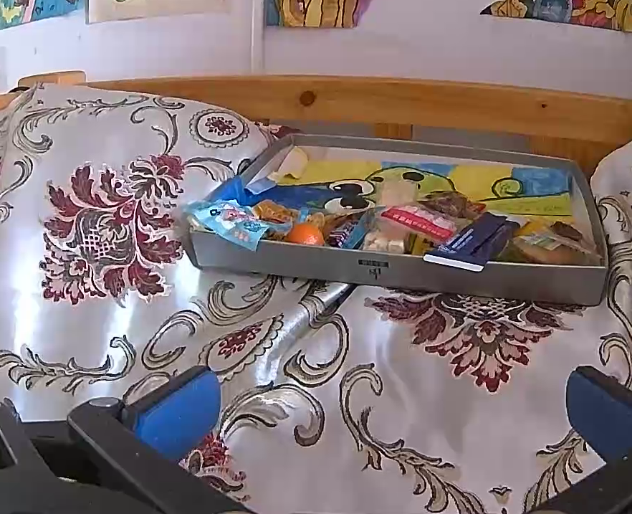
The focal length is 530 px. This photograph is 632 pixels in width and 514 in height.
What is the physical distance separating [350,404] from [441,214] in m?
0.184

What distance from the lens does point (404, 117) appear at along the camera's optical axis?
62.9 cm

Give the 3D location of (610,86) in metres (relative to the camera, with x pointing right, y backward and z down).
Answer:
(0.379, -0.599, -0.225)

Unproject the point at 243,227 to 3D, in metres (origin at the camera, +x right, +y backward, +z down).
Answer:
(-0.062, -0.456, -0.025)

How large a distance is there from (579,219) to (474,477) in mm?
308

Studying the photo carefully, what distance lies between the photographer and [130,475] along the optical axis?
0.069 m

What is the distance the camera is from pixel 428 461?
1.068ft

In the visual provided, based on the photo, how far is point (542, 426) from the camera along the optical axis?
1.058 ft

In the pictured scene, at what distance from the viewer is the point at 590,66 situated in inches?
23.56

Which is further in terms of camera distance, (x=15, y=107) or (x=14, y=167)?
(x=15, y=107)

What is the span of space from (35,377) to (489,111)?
1.798 ft

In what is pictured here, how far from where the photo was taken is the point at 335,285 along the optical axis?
0.444 metres

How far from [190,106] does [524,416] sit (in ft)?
1.608

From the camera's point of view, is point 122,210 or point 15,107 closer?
point 122,210

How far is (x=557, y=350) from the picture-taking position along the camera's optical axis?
0.342 metres

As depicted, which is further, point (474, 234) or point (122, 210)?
point (122, 210)

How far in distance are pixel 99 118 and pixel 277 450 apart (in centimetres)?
41.6

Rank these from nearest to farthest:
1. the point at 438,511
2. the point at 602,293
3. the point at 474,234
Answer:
the point at 438,511 < the point at 602,293 < the point at 474,234

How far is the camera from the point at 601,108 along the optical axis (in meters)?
0.551

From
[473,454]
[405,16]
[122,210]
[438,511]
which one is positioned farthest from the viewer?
[405,16]

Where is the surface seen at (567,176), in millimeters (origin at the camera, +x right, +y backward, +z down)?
(291, -570, -93)

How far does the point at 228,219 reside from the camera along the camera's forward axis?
468mm

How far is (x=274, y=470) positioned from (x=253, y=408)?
0.044 m
